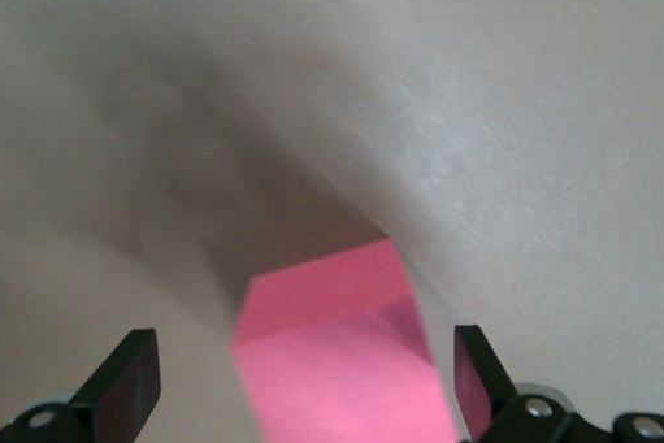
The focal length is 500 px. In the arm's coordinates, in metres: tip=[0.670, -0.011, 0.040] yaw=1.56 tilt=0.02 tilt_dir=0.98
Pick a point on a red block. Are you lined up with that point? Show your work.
Red block: at (338, 363)
Where the gripper would land: (307, 333)
Gap right in the image ≈ 0.010 m
Gap up in the image ≈ -0.003 m
Image right, in the arm's axes = (cos(yaw), sin(yaw)) = (cos(1.56), sin(1.56)) = (0.011, 1.000)
Image up, in the arm's axes = (-sin(yaw), cos(yaw)) = (-1.000, 0.011)
Move = gap right × image right + gap up × image up = 0.010 × (0.011, 1.000) + (-0.003) × (-1.000, 0.011) = (0.003, 0.010) m
Goal = tip + move = (0.670, -0.011) + (0.003, 0.010) = (0.673, -0.001) m
Distance to move = √(0.003² + 0.010²) = 0.010 m
Lined up (within 0.02 m)? 0.010 < 0.02, so yes
